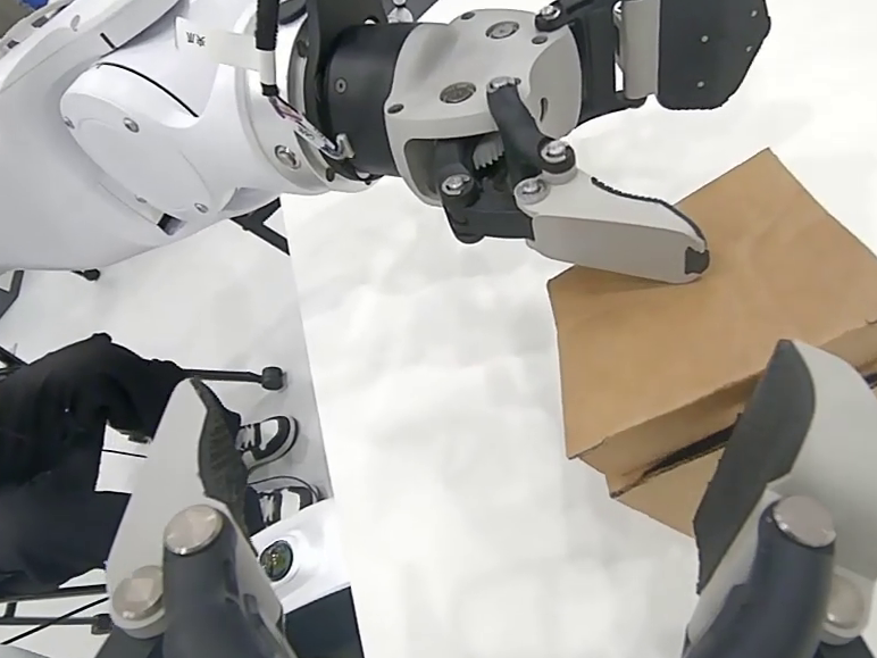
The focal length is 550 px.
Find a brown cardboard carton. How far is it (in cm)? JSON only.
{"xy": [660, 366], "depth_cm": 14.7}
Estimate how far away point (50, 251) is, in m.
0.30
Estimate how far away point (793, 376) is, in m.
0.09
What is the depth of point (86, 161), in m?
0.26
